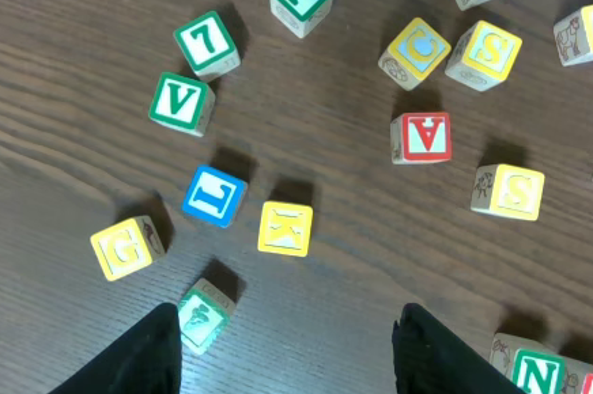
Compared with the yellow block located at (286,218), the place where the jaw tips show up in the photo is lower.
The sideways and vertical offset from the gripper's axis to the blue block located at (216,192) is 40 mm left and 55 mm down.
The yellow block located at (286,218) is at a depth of 264 mm.
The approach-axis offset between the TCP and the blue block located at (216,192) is 162 mm.
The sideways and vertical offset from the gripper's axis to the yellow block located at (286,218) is 1 mm right and 68 mm down.
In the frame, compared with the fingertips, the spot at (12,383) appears lower.
